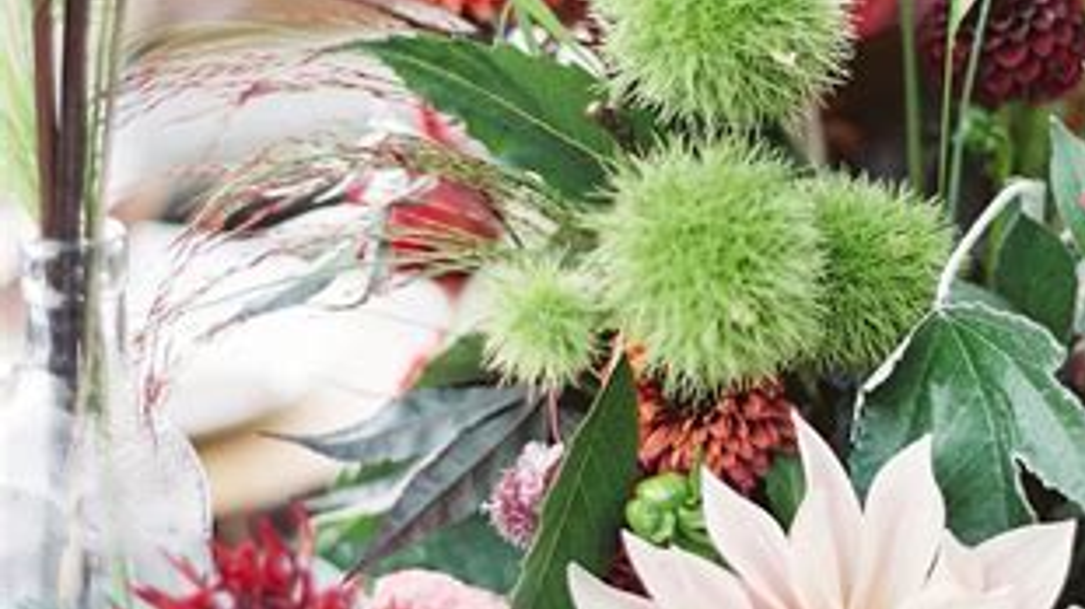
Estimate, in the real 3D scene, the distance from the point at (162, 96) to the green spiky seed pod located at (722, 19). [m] Approximately 0.159 meters
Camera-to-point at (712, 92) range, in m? Approximately 0.979 meters
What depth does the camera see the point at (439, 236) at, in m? Approximately 1.032 meters
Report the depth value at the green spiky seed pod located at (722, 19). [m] Approximately 0.967 meters
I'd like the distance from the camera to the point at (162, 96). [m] Approximately 0.996 meters
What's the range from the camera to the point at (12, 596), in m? Approximately 0.961 meters
